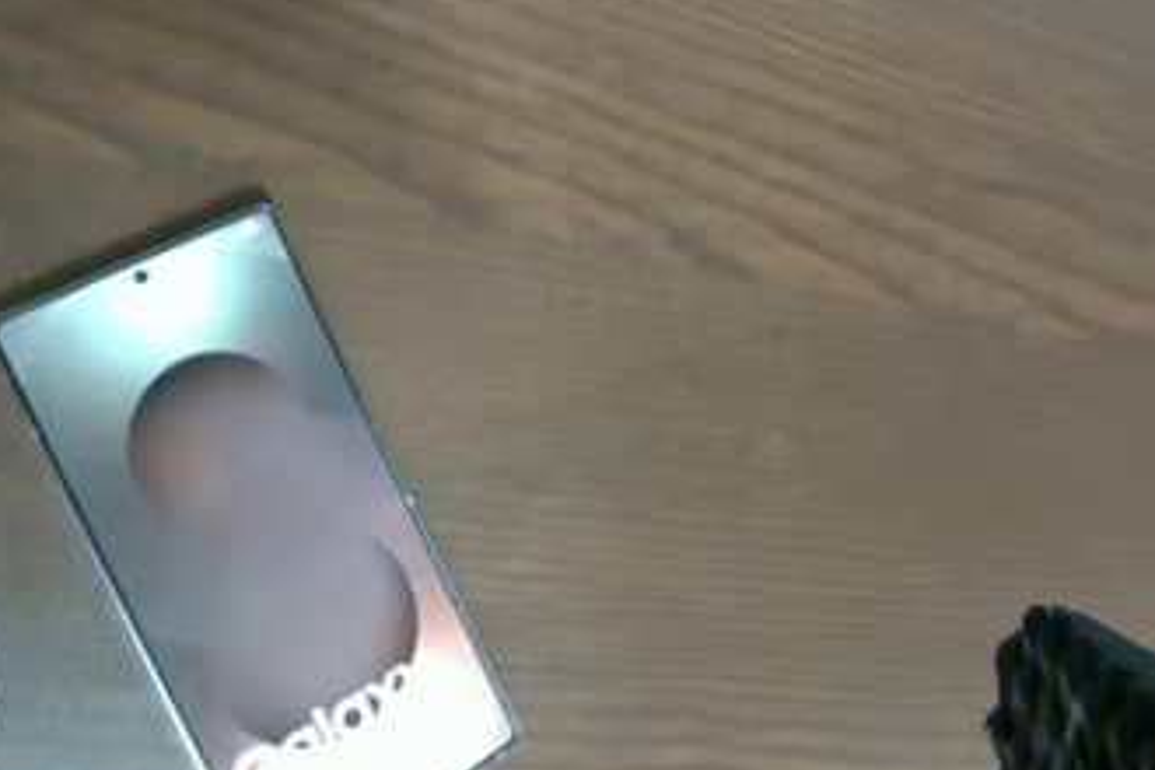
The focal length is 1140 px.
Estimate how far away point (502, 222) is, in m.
0.345
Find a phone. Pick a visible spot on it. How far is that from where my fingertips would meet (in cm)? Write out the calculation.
Where the fingertips would meet: at (481, 673), depth ~ 9.5 cm
Phone: at (484, 670), depth ~ 31.4 cm
Forward = object depth - fingertip depth = 31.4 - 9.5 = 21.9 cm
Right of the fingertips ~ -0.1 cm
Down from the fingertips ~ 7.7 cm
Straight-line distance = sqrt(forward**2 + right**2 + down**2) = sqrt(21.9**2 + (-0.1)**2 + 7.7**2) = 23.2 cm
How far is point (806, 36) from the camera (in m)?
0.411
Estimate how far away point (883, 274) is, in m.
0.412
